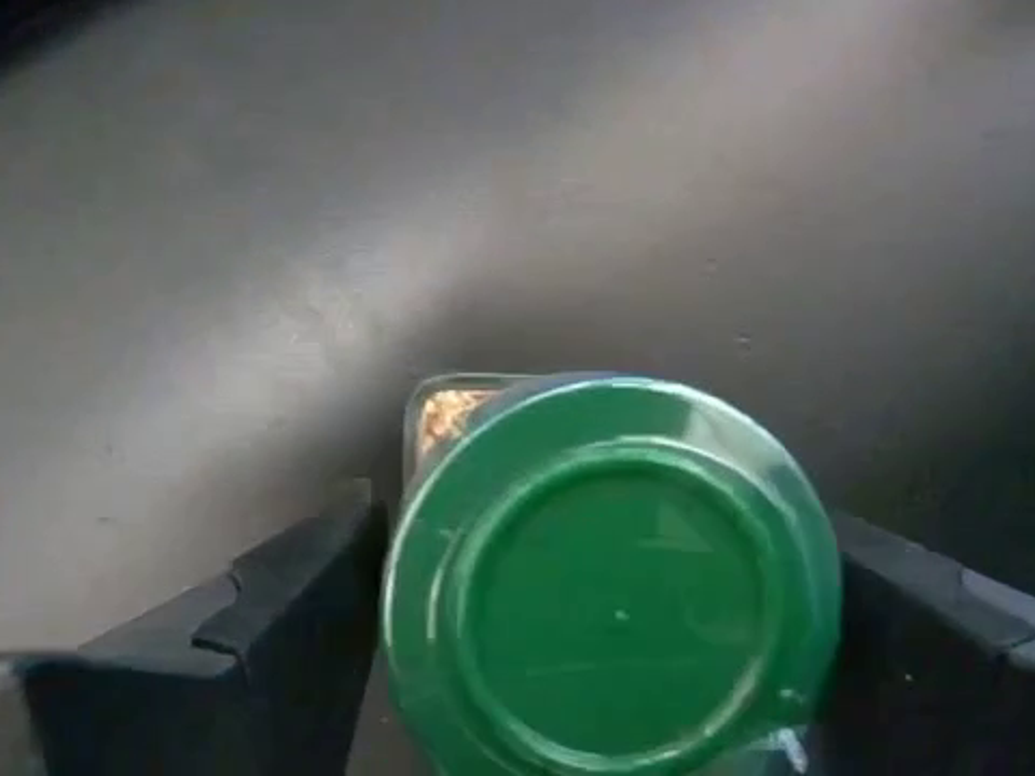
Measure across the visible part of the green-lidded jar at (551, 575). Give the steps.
Physical size ~ 4.3 cm
Endpoints: (387, 575), (837, 575)
Size in the image = 837 - 387 = 450 px
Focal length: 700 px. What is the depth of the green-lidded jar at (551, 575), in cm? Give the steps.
Depth = focal length * physical size / size in the image = 700 * 4.3 / 450 = 6.7 cm
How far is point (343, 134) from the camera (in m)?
0.17
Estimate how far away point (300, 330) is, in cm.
16.9
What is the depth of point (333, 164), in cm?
16.8
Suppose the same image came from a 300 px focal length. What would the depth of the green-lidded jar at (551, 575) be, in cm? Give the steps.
Depth = focal length * physical size / size in the image = 300 * 4.3 / 450 = 2.9 cm
